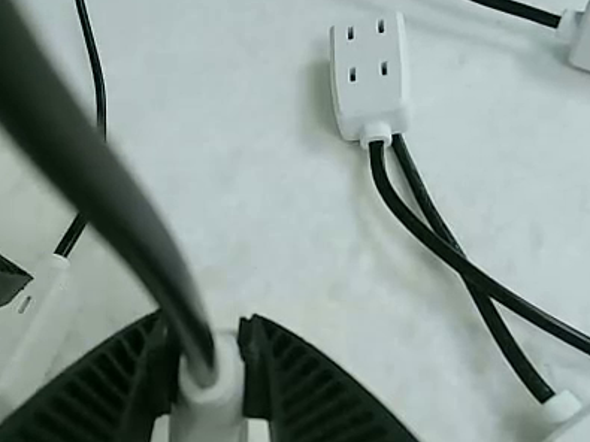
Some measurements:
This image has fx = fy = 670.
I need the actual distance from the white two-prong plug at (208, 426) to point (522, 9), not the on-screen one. Around 22.9 cm, point to point.
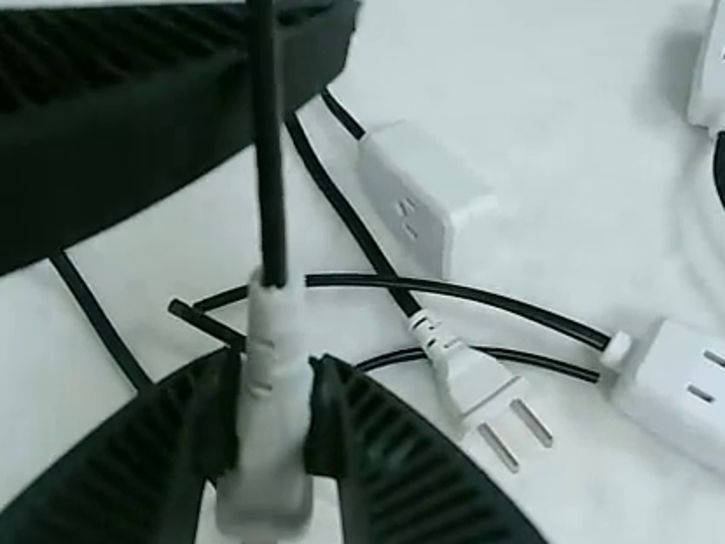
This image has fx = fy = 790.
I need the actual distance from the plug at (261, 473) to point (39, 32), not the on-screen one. Around 7.4 cm, point to point.
